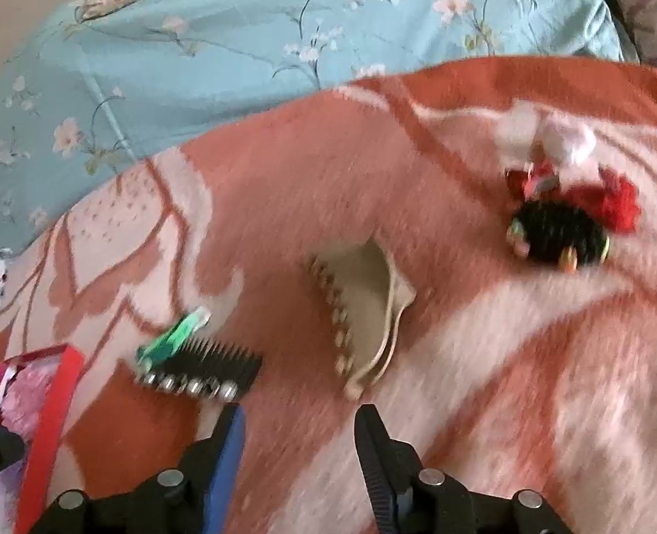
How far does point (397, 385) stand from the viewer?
17.5cm

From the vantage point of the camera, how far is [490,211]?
233 millimetres

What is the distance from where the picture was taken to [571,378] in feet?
0.459

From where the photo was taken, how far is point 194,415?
224 millimetres

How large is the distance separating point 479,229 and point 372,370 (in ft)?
0.412

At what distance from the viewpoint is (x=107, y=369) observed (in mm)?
279

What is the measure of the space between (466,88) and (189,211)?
1.228 feet

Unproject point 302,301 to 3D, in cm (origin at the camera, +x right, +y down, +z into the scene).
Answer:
(-1.9, 2.5, 25.2)

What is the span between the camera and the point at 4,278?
1.571ft

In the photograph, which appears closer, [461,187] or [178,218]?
[461,187]

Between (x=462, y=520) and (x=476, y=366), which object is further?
(x=476, y=366)

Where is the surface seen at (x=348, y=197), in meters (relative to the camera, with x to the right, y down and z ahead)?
(0.018, -0.062, 0.300)

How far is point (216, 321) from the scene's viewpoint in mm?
282

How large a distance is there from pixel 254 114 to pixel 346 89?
119 millimetres

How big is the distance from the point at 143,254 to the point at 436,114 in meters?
0.376

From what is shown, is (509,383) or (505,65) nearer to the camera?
(509,383)

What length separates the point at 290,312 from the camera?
250 millimetres

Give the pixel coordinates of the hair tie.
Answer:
[563,226]

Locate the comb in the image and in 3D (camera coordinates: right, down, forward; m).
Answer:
(200, 371), at (-0.089, 0.071, 0.220)
